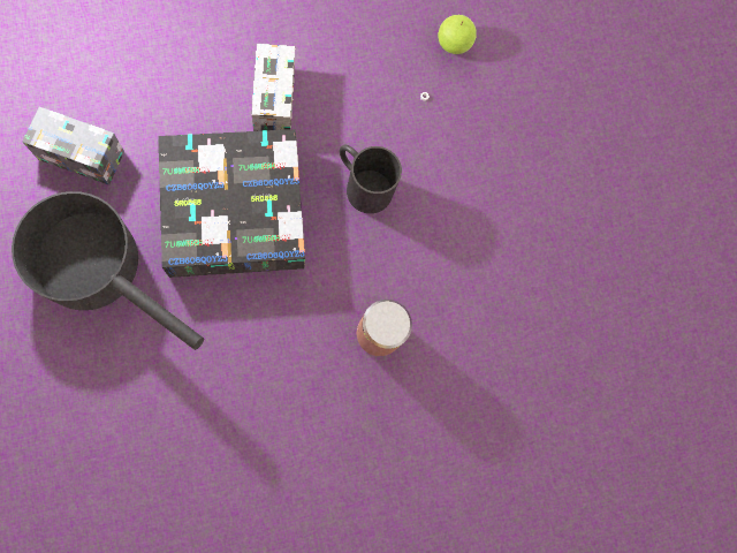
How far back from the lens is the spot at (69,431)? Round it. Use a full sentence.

The camera depth at the spot at (69,431) is 110 cm.

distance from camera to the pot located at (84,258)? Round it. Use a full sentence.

The camera depth at the pot located at (84,258) is 115 cm.

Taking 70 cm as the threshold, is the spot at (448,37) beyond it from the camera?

Yes

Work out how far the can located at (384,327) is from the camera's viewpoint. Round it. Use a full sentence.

From the viewpoint of this photo, the can located at (384,327) is 107 cm away.

